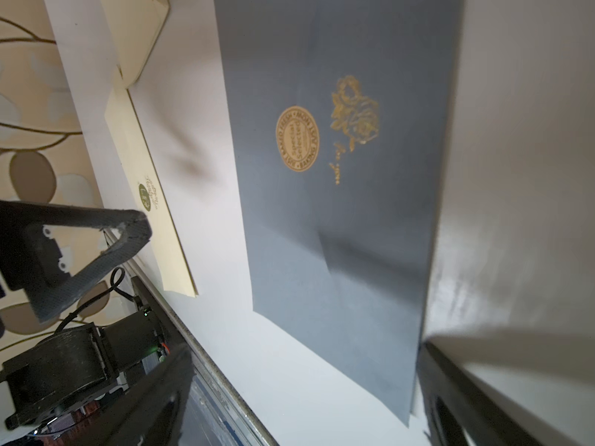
I want to know how far pixel <492, 352> is from the camera. 8.0 centimeters.
Tell me the distance from the camera to pixel <361, 231>. 10.2 centimeters.
what's the real distance pixel <482, 218> to pixel <361, 231> 4.1 centimeters.
Checking: how far is pixel <184, 128> from my camera right now? 18.2 centimeters.
Estimate depth: pixel <482, 218>. 7.2 centimeters.
From where this photo was taken, how far away is pixel <450, 244>? 8.0 centimeters.
